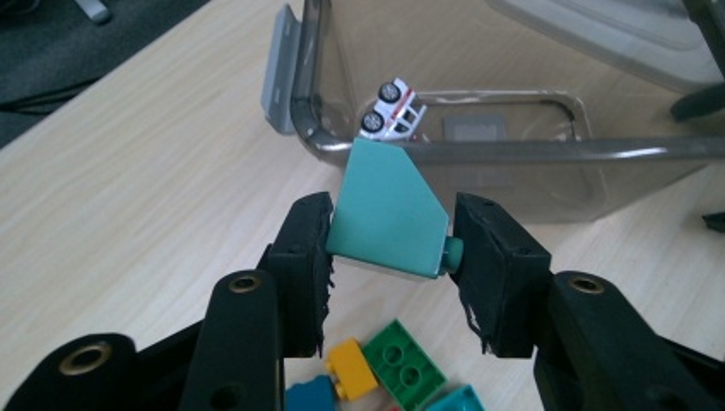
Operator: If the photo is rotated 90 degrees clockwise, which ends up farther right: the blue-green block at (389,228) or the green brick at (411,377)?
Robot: the blue-green block
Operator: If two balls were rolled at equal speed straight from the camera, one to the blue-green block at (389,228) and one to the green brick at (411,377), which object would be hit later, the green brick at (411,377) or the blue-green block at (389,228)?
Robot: the green brick
